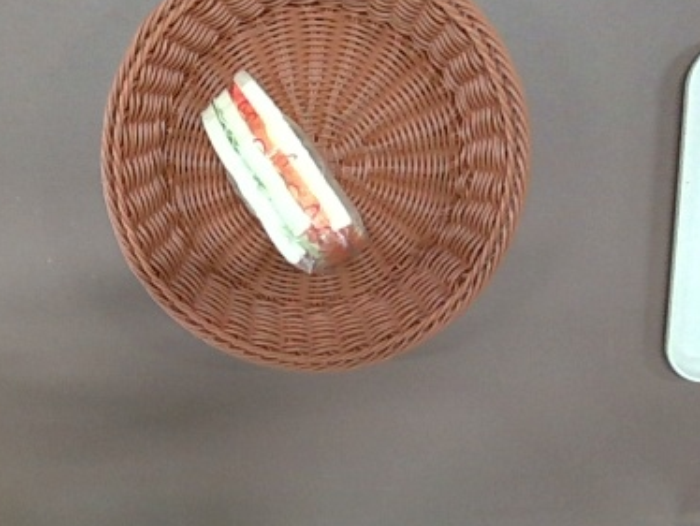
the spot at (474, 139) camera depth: 0.540 m
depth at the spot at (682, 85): 0.564 m
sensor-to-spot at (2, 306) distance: 0.566 m
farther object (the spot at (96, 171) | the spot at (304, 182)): The spot at (96, 171)
